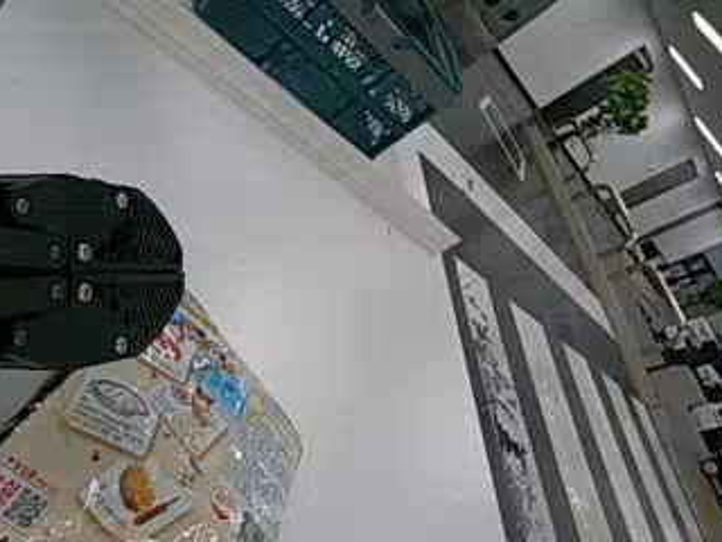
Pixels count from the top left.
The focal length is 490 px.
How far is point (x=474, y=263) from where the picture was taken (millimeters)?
3284mm
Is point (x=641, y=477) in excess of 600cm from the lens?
no
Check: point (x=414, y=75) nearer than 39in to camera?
yes
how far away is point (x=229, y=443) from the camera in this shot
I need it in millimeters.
259mm
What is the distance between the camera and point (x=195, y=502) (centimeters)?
22.6cm
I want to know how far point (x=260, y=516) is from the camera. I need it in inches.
10.1in
